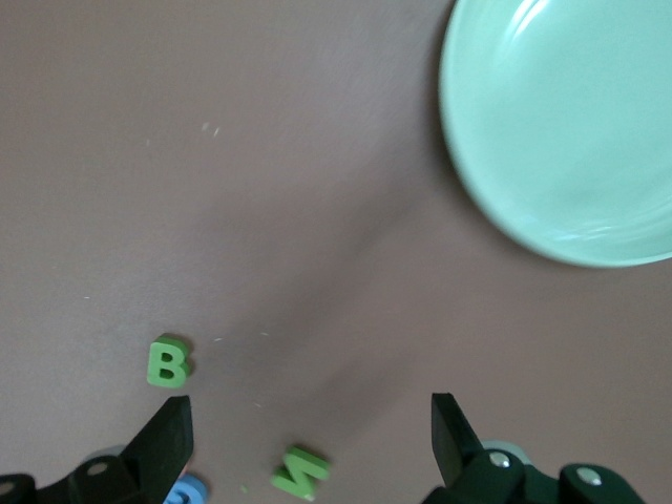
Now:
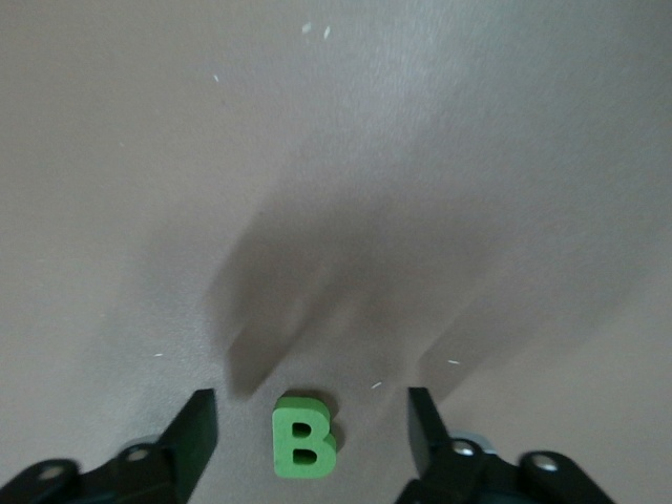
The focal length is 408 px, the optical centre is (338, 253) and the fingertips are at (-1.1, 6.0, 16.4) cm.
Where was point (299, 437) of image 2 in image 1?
[164, 361]
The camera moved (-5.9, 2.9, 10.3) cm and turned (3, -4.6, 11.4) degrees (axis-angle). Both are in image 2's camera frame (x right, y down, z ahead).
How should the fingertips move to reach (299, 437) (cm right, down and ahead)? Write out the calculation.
In image 1: (164, 361)
Lens distortion: small
With the camera's turn undone = (164, 361) rotated by (-3, 4.6, -11.4) degrees = (225, 410)
Shift in x = 225 - 299 = -74 px
Pixels from centre = 225 - 338 = -113 px
Depth = (focal length * move right - pixels from centre * move ahead) / shift = (408 * (-5.9) - (-113) * 10.3) / (-74) = (-2407.2 - (-1163.9)) / (-74) = -1243.3 / (-74) = 16.8 cm
Right of the camera = (x - centre x) * depth / focal length = (299 - 338) * 16.8 / 408 = -1.6 cm
Down from the camera = (y - centre y) * depth / focal length = (437 - 253) * 16.8 / 408 = 7.6 cm
From the fingertips = (right, down, depth) - fingertips = (-1.6, 7.6, 16.8) - (-1.1, 6.0, 16.4) = (-0.5, 1.6, 0.4) cm
Would the fingertips close on that exact spot? maybe
